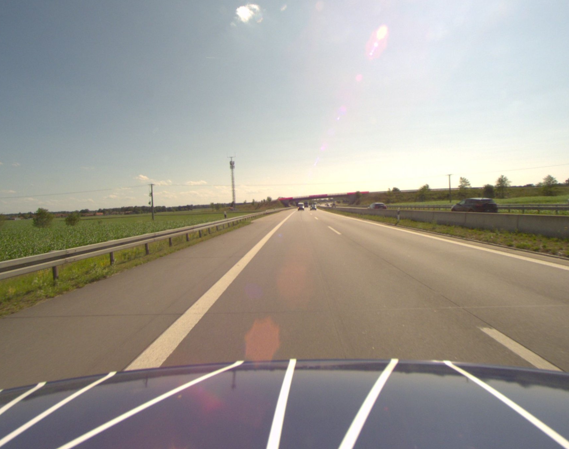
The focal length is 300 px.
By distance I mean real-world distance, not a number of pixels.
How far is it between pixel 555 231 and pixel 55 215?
98852 millimetres

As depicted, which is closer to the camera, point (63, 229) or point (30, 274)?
point (30, 274)

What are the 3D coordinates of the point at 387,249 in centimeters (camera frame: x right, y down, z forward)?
(374, 88, 1072)

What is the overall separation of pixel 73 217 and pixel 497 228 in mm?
94147

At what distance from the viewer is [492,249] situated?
397 inches

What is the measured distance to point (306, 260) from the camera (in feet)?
29.5

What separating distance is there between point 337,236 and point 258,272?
8317 millimetres

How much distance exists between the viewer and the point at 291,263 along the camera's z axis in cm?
869

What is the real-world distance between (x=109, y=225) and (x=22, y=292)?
161ft

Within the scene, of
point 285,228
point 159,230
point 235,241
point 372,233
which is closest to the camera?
point 235,241

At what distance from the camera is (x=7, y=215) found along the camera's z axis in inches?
2914

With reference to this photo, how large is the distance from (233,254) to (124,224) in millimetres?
64195

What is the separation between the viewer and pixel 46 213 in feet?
256

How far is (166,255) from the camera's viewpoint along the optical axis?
34.9ft

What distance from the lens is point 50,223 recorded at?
78.5m

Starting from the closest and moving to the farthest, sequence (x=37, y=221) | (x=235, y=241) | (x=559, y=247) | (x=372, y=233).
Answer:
(x=559, y=247) → (x=235, y=241) → (x=372, y=233) → (x=37, y=221)

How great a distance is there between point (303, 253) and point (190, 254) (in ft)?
13.3

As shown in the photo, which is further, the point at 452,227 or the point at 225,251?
the point at 452,227

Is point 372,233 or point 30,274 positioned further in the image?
point 372,233

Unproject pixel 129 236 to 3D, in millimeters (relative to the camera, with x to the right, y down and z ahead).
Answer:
(-19130, 1458, 38153)

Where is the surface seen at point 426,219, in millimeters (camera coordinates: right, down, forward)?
(9131, -366, 18996)

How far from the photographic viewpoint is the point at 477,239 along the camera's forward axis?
1177cm

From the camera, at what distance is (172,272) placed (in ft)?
26.7
